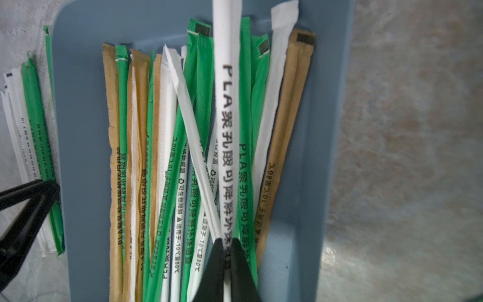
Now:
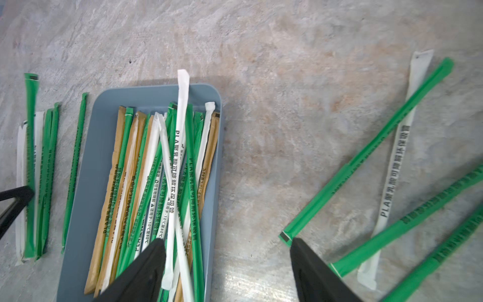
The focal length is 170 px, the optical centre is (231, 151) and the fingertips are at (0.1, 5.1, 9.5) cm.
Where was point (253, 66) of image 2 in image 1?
out of view
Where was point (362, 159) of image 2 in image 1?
out of view
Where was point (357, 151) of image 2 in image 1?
out of view
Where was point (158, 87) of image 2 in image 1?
out of view
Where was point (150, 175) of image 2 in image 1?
[169, 170]
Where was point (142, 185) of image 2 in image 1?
[158, 186]
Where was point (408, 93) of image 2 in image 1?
out of view
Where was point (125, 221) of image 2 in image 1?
[142, 236]
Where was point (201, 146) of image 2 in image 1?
[265, 116]
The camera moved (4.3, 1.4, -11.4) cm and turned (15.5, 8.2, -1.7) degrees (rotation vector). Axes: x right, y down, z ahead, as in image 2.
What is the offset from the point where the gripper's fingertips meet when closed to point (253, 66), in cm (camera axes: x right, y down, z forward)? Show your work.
Same point in image 1: out of view, so can't triangulate
Depth by eye ≈ 23.2 cm
Right of the camera ≈ 3.1 cm
Down from the camera ≈ -10.8 cm
From the fingertips = (right, down, depth) - fingertips = (3.1, -10.8, 23.2) - (0.1, 5.1, 9.5) = (3.0, -15.9, 13.7) cm
Would the fingertips close on that exact spot? no
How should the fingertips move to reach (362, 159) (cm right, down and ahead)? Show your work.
Same point in image 1: out of view, so can't triangulate
Depth by eye ≈ 17.6 cm
Right of the camera = (x - centre x) × depth / focal length = (362 - 231) × 17.6 / 170 = 13.6 cm
Down from the camera = (y - centre y) × depth / focal length = (159 - 151) × 17.6 / 170 = 0.8 cm
From the fingertips = (right, down, depth) - fingertips = (13.6, 0.8, 17.6) - (0.1, 5.1, 9.5) = (13.5, -4.3, 8.1) cm
Would the fingertips close on that exact spot? no
